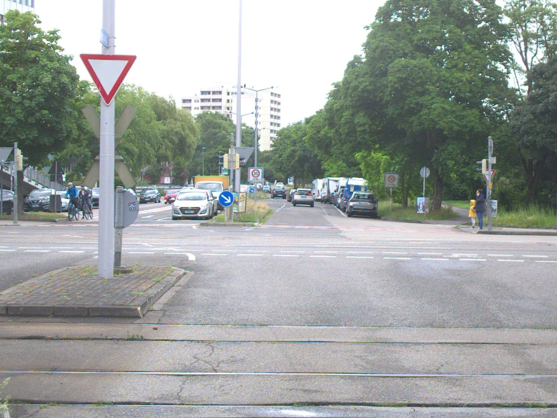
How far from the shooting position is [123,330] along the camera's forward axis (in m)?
12.6

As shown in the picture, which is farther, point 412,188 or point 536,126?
point 412,188

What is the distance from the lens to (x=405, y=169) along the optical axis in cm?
7733

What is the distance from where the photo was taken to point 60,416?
7.82m

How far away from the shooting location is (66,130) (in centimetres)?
5190

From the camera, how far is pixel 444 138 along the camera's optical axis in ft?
225

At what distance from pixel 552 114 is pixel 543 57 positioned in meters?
10.2

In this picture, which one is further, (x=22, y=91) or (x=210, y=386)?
(x=22, y=91)

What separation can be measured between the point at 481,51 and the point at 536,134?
22.9 ft

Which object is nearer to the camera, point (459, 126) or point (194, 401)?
point (194, 401)

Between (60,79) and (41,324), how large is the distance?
3833 cm

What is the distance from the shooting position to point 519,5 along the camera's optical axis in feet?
234

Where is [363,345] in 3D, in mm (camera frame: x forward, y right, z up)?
(11817, 845, -1335)

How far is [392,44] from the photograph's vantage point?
66.2 meters

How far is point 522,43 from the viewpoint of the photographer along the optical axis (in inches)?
2890

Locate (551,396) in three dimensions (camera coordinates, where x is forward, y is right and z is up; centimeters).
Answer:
(904, 207, -141)

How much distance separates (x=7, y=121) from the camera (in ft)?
166

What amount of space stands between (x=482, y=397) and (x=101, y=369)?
3148 millimetres

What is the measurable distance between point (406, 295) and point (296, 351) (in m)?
5.12

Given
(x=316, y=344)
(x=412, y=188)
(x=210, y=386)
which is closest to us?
(x=210, y=386)

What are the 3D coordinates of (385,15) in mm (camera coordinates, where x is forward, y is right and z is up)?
(68988, 6196, 11127)

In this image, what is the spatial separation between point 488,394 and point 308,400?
55.4 inches

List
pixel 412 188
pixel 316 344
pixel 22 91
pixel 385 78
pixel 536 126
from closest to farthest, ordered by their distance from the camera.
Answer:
pixel 316 344, pixel 22 91, pixel 536 126, pixel 385 78, pixel 412 188
